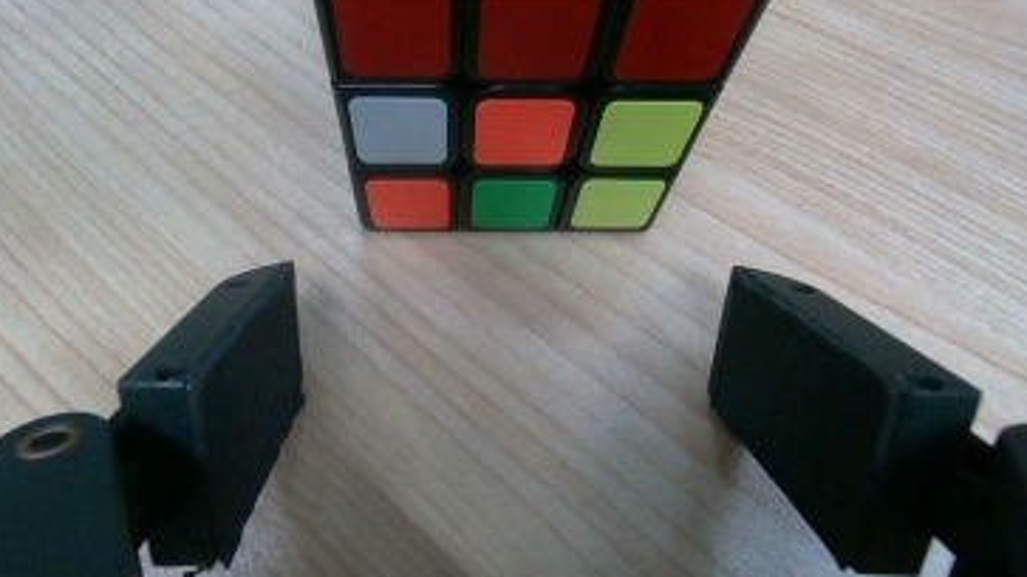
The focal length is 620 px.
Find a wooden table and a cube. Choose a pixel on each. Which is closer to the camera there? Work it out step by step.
Wooden table: at (60, 154), depth: about 12.9 cm
Cube: at (541, 86), depth: about 8.6 cm
Depths: 8.6 < 12.9
Answer: cube
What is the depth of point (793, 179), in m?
0.125
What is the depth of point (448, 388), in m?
0.104
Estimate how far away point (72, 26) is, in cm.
14.8
